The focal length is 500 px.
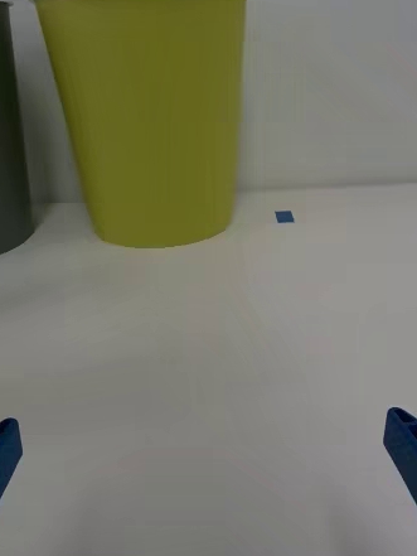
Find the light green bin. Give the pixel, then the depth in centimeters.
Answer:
[142,114], 43.2 centimeters

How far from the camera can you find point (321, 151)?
2.097 feet

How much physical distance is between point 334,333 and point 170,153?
22.4cm

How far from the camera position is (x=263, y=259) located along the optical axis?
46.4 cm

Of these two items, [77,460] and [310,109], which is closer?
[77,460]

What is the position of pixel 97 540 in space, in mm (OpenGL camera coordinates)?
(-48, -114, -211)

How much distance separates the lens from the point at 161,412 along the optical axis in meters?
0.282

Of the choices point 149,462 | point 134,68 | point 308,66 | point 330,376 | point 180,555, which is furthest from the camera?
point 308,66

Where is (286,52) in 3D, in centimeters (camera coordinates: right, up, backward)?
(9.1, 26.4, -58.0)

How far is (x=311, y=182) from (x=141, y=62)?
0.319 m

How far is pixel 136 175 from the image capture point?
1.517ft

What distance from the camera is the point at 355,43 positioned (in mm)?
578

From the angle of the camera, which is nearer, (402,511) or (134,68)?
(402,511)

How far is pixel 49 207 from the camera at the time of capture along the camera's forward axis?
0.642 m

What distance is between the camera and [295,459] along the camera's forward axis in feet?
0.809

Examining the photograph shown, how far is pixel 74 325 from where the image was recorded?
1.218 ft

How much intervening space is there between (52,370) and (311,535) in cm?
19.3

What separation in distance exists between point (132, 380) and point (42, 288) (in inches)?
6.51
